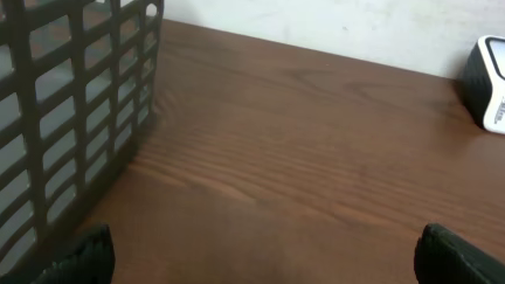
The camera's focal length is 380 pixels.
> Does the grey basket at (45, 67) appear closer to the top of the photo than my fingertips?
yes
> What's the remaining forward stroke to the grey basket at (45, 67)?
0.090 m
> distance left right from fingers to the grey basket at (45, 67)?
0.097 m to the left
